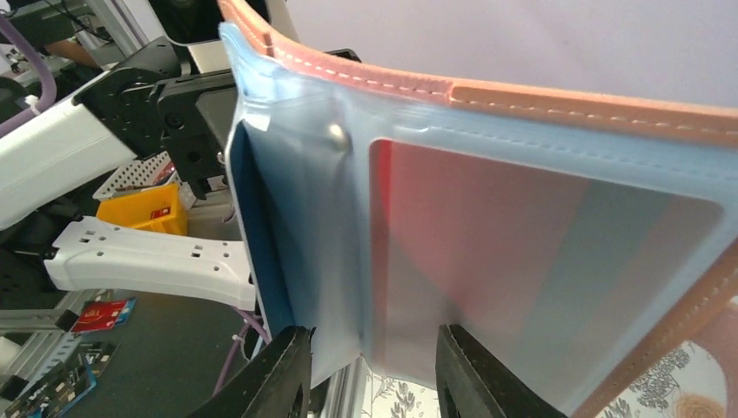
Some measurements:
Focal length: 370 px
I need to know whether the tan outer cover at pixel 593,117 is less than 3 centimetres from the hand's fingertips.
No
